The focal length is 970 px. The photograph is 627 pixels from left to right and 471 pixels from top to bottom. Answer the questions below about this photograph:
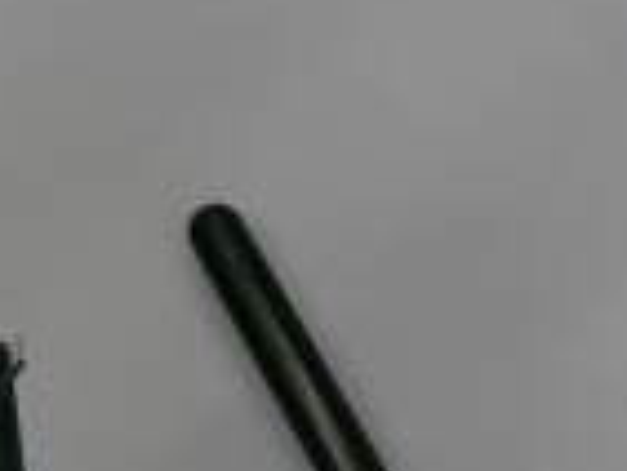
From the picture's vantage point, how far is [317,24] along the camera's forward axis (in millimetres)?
215

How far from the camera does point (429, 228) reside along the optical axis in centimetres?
19.6

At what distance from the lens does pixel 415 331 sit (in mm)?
189

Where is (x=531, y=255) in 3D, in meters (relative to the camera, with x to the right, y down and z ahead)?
(0.043, 0.004, 0.191)

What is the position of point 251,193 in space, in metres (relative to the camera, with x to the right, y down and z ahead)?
(-0.013, -0.008, 0.203)

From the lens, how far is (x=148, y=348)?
0.639ft

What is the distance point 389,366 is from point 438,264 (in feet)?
0.075

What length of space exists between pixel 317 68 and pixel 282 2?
0.061ft

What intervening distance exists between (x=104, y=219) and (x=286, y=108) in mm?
45

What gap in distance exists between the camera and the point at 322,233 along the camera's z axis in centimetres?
19.8

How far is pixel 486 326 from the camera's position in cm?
18.7

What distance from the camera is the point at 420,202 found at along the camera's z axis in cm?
19.8

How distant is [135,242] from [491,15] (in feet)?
0.294

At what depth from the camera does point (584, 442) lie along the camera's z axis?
0.177 m

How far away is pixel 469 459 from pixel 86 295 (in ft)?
0.277

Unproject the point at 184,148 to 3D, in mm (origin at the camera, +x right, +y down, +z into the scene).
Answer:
(-27, -18, 209)

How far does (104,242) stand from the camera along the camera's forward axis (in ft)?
0.669
